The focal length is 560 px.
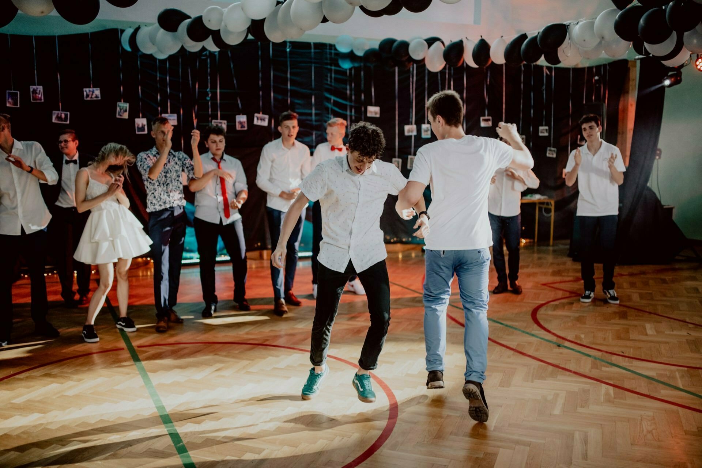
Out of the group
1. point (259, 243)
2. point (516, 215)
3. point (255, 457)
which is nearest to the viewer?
point (255, 457)

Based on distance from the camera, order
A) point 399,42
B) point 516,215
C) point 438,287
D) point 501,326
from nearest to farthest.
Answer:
1. point 438,287
2. point 501,326
3. point 516,215
4. point 399,42

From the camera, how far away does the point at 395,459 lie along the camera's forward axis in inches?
97.8

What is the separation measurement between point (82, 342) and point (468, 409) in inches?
118

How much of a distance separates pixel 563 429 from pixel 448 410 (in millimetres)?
583

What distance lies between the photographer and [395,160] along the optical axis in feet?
30.4

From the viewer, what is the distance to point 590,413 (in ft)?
9.64

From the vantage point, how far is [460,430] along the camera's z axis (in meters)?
2.77

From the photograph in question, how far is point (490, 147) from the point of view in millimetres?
2922

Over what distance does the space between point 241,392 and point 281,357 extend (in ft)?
2.15

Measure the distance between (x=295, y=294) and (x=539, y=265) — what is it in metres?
3.52

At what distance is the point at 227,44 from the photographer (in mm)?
5578

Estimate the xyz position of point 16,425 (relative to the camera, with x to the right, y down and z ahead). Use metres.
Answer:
(-1.72, 0.98, 2.88)

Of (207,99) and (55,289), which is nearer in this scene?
(55,289)

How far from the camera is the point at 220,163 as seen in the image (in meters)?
4.97

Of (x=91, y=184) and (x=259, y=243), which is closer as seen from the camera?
(x=91, y=184)

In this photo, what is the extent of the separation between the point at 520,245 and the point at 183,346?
665 centimetres

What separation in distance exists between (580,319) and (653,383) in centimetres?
151

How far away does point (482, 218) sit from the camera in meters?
2.97

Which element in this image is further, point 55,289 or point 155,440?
point 55,289

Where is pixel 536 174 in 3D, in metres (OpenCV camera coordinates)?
(3.37, -1.09, 10.15)

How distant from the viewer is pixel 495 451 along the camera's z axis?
8.37 feet

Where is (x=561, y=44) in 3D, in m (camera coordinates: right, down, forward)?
(2.18, -1.96, 5.79)
